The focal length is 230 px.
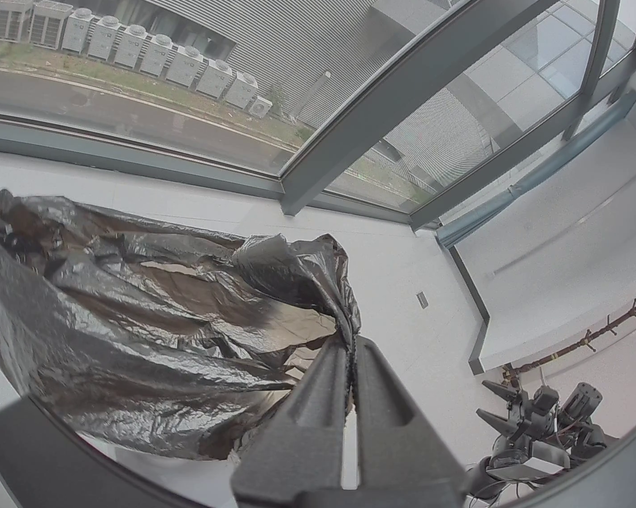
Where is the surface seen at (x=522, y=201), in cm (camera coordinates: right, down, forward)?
(228.5, -51.9, 197.4)

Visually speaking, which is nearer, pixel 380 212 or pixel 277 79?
pixel 277 79

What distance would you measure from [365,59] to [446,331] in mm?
1747

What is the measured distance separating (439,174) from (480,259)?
67.33 inches

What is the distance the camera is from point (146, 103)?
0.449 meters

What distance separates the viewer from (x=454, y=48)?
42.7 cm

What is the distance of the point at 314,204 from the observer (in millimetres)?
1132

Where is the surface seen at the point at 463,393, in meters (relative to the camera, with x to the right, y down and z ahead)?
(0.945, 0.989, 1.299)

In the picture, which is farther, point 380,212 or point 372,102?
point 380,212

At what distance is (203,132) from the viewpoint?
611mm

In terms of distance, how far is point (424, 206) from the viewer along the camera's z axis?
1.785 meters

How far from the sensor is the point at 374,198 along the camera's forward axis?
55.25 inches

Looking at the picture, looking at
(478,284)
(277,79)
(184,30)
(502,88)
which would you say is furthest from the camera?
(478,284)

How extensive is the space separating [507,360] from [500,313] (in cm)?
118.1

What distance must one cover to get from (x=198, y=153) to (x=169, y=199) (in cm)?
18.0

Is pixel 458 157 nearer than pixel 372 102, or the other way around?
pixel 372 102

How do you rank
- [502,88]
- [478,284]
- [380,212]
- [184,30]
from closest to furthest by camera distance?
1. [184,30]
2. [502,88]
3. [380,212]
4. [478,284]

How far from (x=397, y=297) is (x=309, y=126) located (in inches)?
40.19

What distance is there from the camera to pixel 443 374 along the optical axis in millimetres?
1233

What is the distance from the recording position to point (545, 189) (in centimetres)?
176.9

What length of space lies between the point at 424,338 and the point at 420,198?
99.4cm

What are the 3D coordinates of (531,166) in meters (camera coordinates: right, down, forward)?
(2.197, -0.835, 1.689)

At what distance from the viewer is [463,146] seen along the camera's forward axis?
3.531 ft
